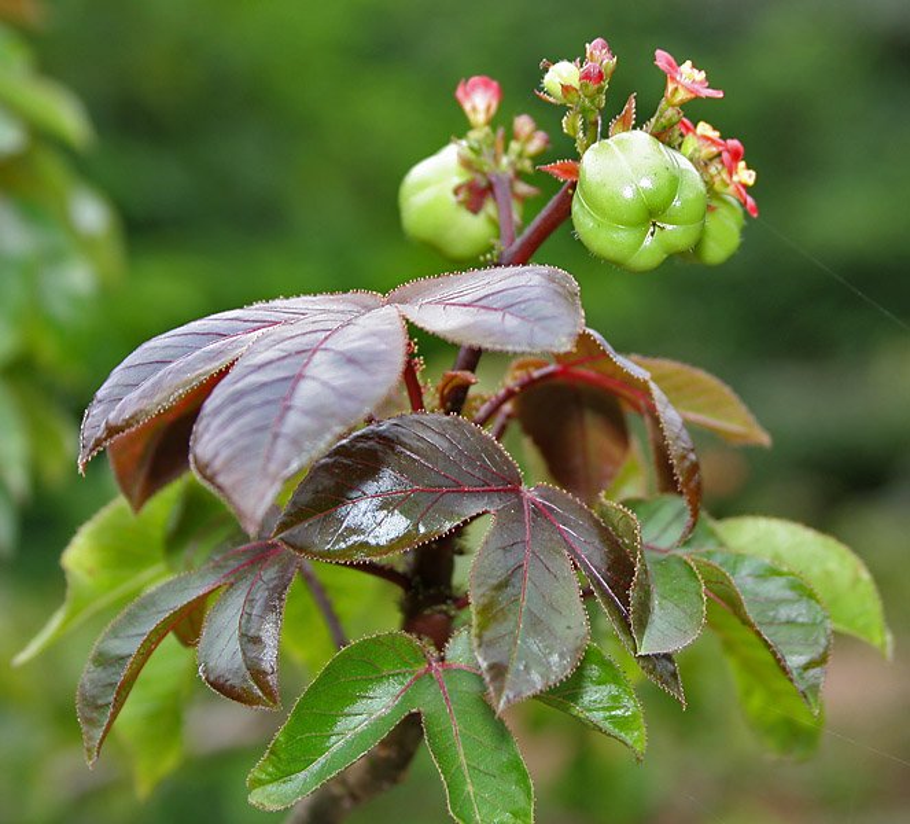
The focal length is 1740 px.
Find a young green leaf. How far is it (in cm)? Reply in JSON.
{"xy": [378, 710], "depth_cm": 16.8}
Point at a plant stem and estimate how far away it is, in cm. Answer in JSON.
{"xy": [515, 258], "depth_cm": 18.3}
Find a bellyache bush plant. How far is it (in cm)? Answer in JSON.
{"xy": [456, 471], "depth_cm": 16.9}
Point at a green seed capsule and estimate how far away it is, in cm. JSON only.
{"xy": [637, 201], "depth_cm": 16.9}
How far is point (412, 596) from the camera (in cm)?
19.1
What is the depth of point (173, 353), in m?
0.16
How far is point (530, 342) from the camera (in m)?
0.15
